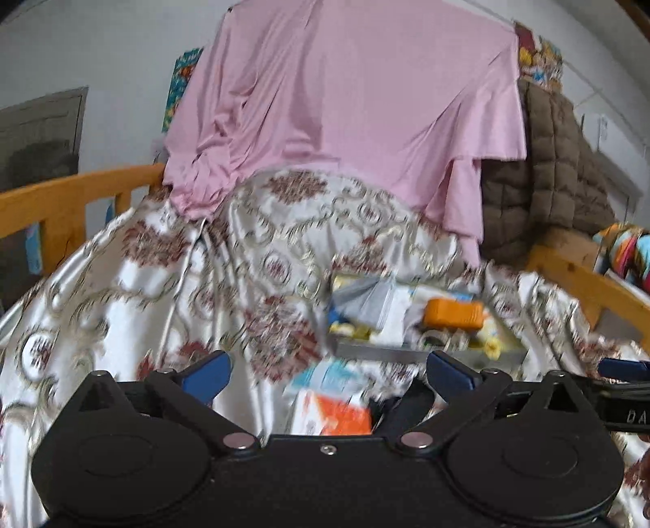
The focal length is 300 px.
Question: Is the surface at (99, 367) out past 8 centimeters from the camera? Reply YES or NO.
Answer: YES.

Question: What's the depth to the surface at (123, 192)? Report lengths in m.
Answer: Around 0.543 meters.

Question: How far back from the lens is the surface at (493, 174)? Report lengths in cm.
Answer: Around 79.6 centimeters.

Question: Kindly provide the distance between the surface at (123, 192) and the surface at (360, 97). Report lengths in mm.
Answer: Around 839 millimeters.

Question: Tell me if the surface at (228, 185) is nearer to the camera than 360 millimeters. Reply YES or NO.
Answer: NO.

